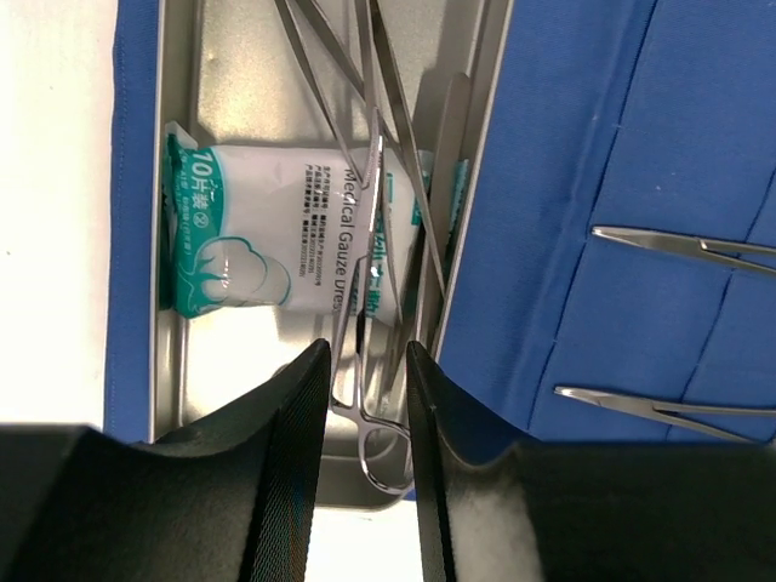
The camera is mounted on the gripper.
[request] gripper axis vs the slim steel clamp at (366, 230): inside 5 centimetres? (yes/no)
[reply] Yes
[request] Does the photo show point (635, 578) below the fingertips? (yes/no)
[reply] Yes
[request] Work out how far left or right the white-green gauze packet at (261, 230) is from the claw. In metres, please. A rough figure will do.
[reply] Left: 0.03 metres
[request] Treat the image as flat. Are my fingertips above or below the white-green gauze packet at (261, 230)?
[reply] Below
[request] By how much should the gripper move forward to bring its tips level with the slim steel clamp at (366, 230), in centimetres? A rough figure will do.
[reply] 3 centimetres
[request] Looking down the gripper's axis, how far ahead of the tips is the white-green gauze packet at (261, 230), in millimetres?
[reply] 22 millimetres
